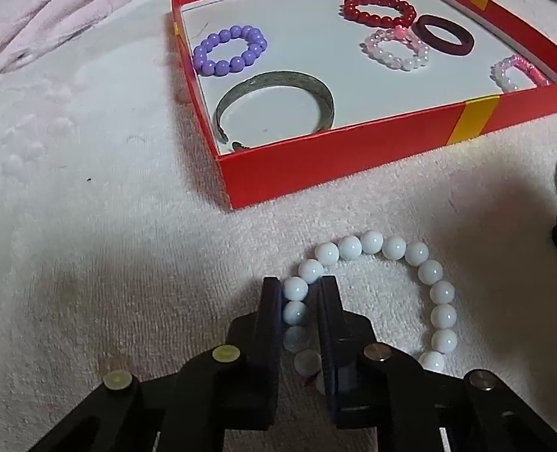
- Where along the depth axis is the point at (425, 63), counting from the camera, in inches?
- 7.6 inches
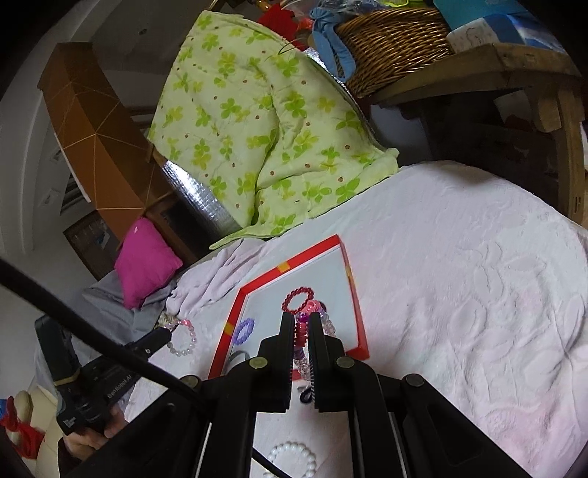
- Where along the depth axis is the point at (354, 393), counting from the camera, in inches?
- 2.5 inches
